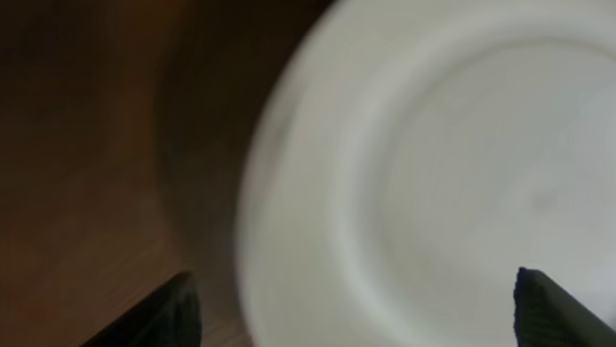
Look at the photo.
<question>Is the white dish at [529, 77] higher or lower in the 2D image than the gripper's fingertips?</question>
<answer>Higher</answer>
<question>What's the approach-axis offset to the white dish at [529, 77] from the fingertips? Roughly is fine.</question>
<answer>Approximately 9 cm</answer>
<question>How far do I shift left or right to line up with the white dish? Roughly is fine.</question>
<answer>Right by 6 cm</answer>
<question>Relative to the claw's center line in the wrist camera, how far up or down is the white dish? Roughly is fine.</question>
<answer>Up by 1 cm</answer>
